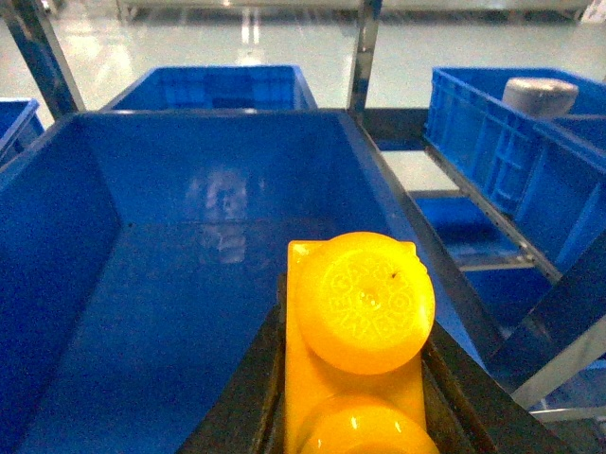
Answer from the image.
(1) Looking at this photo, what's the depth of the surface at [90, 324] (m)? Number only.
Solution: 0.433
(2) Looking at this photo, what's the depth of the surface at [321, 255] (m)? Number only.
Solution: 0.076
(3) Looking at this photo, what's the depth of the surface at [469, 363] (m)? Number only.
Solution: 0.070
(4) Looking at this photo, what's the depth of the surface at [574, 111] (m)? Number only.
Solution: 0.874
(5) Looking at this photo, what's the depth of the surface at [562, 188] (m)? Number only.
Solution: 0.518
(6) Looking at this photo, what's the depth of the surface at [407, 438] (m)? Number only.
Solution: 0.066
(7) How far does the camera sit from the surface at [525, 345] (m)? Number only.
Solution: 0.302
